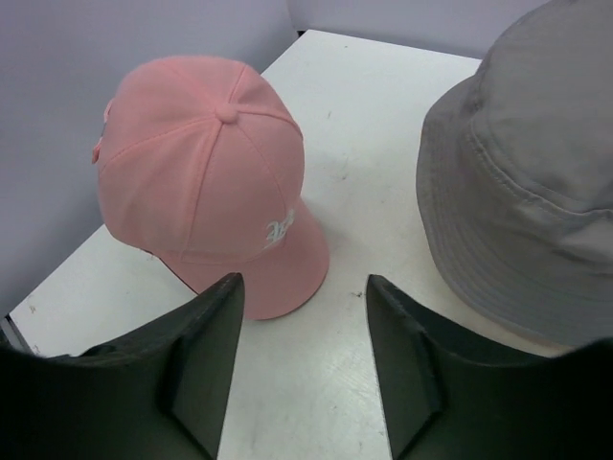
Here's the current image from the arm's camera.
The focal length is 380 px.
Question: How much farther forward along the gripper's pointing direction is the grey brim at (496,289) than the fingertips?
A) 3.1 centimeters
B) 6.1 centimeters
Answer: B)

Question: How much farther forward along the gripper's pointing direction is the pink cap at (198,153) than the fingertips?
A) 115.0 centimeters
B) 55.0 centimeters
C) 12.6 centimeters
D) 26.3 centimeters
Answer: C)

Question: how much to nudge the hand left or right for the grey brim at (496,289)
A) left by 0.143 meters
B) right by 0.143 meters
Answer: B)

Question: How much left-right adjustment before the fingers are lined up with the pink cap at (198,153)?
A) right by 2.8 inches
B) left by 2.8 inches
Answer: B)

